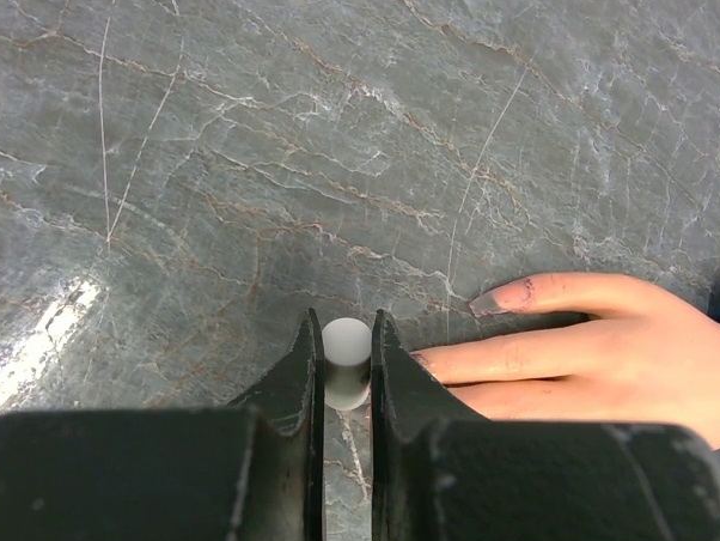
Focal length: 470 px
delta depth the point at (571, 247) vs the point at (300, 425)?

About 151 mm

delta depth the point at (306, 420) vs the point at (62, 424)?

About 40 mm

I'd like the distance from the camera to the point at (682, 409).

About 181 mm

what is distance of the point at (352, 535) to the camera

About 168 mm

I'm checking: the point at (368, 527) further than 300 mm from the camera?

No

